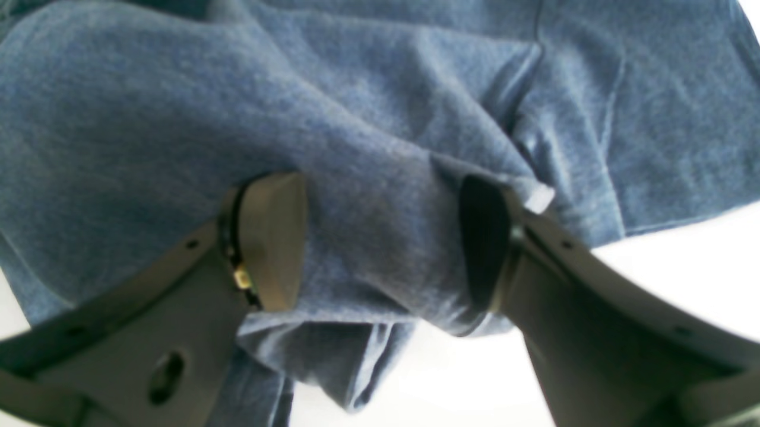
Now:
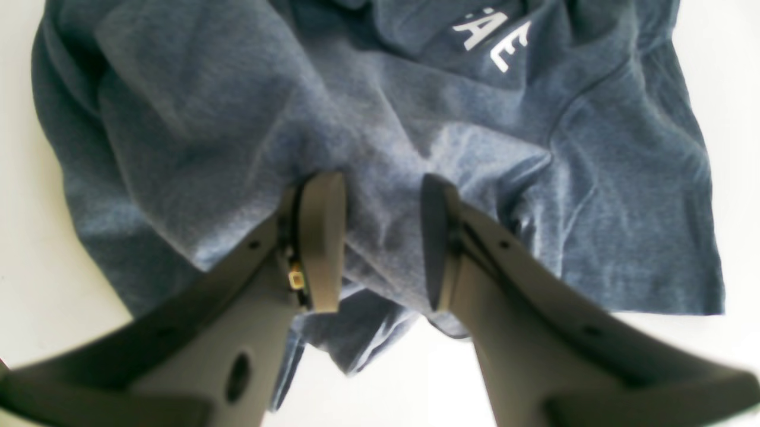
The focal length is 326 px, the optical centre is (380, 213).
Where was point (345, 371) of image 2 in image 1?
[344, 405]
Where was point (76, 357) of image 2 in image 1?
on the gripper
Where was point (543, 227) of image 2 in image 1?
[563, 140]
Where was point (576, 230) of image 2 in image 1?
[618, 128]
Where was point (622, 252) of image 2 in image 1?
[695, 134]
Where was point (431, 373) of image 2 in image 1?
[472, 377]
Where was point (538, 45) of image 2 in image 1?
out of view
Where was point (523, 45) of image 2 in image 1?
out of view
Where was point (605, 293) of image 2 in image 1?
[693, 197]
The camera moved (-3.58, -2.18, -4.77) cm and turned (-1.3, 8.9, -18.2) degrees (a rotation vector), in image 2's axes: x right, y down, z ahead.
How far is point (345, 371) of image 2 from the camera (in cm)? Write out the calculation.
Same point in image 1: (344, 405)
Lens distortion: small
Corrected for the turn = (344, 405) rotated by (1.3, -8.9, 18.2) degrees = (233, 374)
Disparity in x = 233 − 345 = -112 px
Pixels from centre = 233 − 380 = -147 px
Depth = (focal length × move right − pixels from centre × move ahead) ÷ disparity = (326 × (-3.58) − (-147) × (-4.77)) ÷ (-112) = (-1167.08 − 701.19) ÷ (-112) = -1868.27 ÷ (-112) = 16.7 cm
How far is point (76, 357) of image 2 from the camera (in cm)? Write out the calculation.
Same point in image 1: it moves with the camera, so can't triangulate
Depth ≈ 4.9 cm
